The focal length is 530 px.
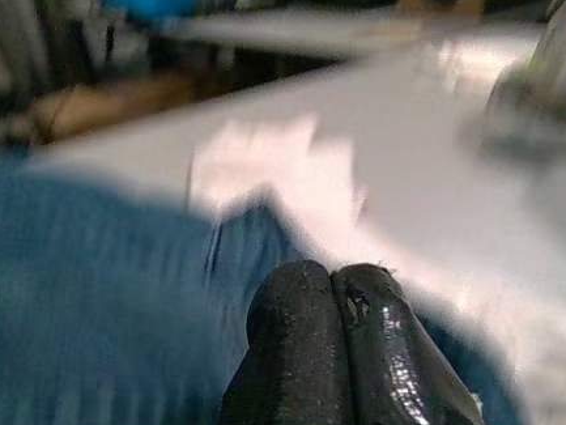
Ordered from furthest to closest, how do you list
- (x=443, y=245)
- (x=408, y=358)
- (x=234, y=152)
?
(x=234, y=152) → (x=443, y=245) → (x=408, y=358)

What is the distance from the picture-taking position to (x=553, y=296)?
29.7 centimetres

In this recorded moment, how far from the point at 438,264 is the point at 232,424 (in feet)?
0.958

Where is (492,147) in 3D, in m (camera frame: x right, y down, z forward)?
(0.199, -0.062, 0.506)

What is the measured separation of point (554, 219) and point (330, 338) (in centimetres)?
36.5

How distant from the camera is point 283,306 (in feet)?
0.244

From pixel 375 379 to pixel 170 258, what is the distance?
13.5cm

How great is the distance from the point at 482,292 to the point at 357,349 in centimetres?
24.7

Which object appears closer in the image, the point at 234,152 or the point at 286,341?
the point at 286,341

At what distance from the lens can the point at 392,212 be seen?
402mm

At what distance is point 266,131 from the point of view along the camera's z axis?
0.566 metres

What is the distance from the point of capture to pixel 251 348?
0.069 metres

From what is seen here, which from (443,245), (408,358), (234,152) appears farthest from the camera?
(234,152)

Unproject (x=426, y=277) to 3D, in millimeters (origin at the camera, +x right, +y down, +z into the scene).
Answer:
(83, 38, 305)

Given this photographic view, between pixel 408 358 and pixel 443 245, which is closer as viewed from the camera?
pixel 408 358

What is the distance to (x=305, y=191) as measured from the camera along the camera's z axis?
0.414 meters

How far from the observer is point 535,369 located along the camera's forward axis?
208 millimetres

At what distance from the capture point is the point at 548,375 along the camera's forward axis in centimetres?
20.6

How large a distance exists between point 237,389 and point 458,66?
793 millimetres

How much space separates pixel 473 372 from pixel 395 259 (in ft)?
0.431

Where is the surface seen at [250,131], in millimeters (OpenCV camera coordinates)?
(-36, -85, 568)

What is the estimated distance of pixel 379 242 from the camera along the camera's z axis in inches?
13.54
